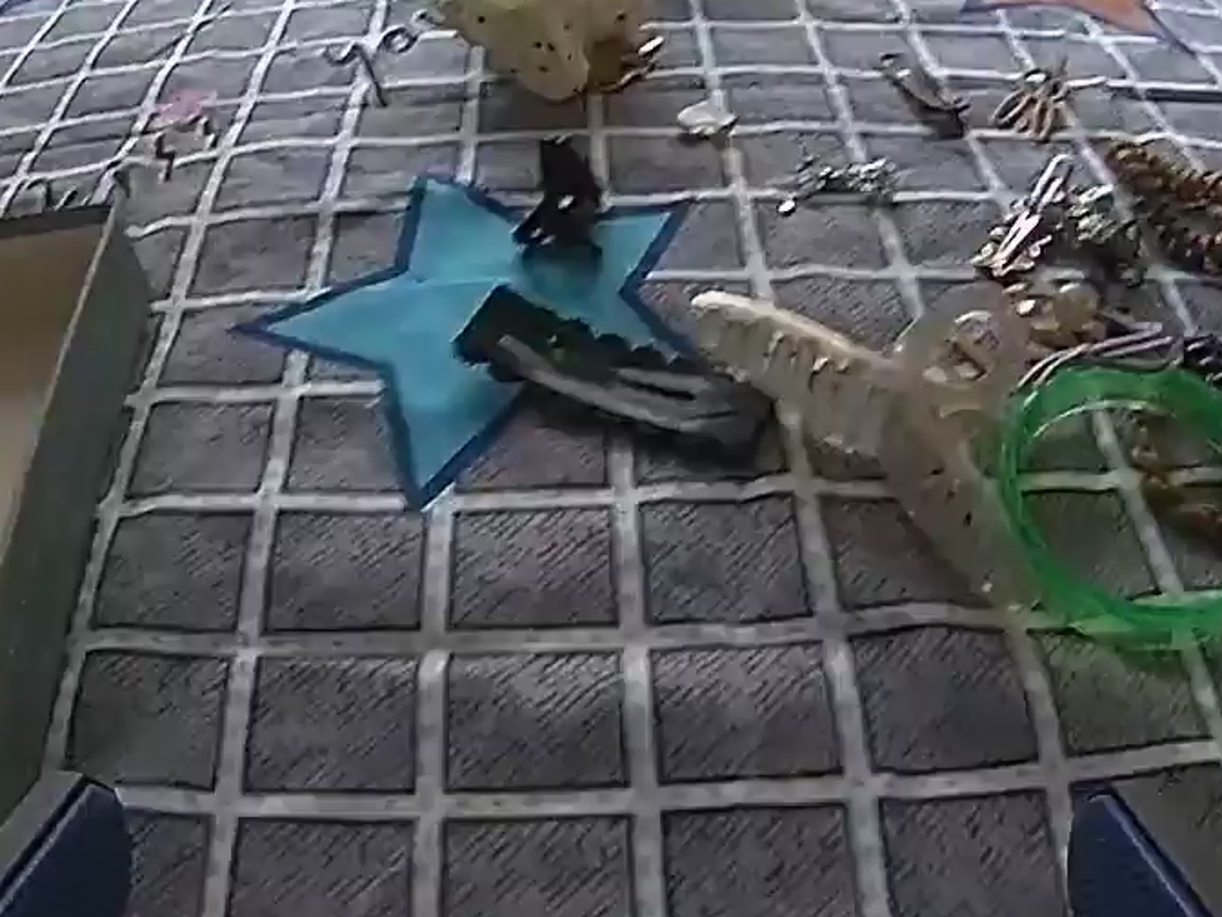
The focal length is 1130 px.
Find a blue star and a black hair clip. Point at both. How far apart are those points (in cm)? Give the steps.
Blue star: pixel (393, 321), depth ≈ 31.1 cm
Black hair clip: pixel (604, 377), depth ≈ 28.8 cm
Difference across the image ≈ 6.2 cm
Depth difference = 31.1 − 28.8 = 2.3 cm
Straight-line distance = √(difference across the image² + depth difference²) = √(6.2² + 2.3²) = 6.6 cm
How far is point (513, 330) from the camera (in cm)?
29.2
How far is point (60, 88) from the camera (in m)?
0.420
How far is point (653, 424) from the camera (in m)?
0.278
